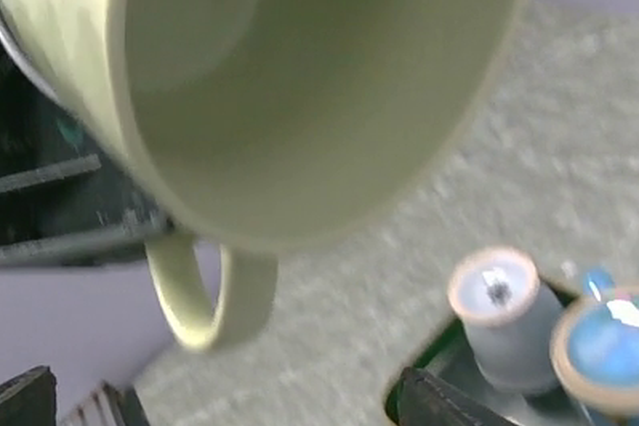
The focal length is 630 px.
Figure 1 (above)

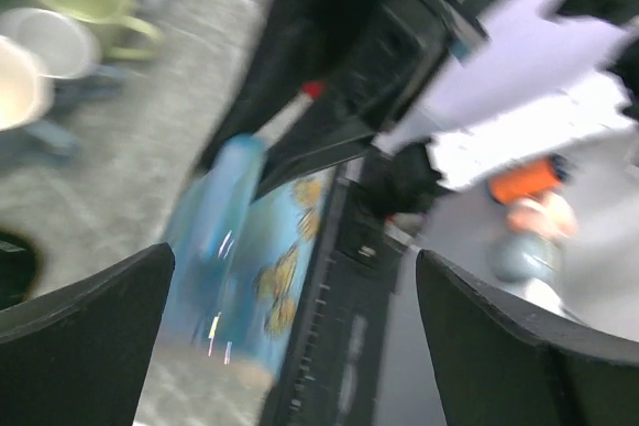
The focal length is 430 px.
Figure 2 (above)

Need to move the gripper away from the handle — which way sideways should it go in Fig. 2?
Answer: Right
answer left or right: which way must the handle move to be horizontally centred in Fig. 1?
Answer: Right
